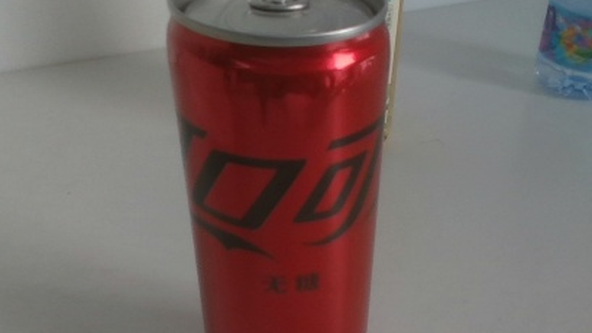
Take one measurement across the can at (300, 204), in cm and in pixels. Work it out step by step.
Actual span ≈ 5.1 cm
Edge pixels: (188, 204), (375, 204)
Apparent span = 375 - 188 = 187 px
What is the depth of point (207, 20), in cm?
14.2
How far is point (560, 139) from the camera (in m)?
0.430
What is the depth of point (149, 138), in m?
0.412
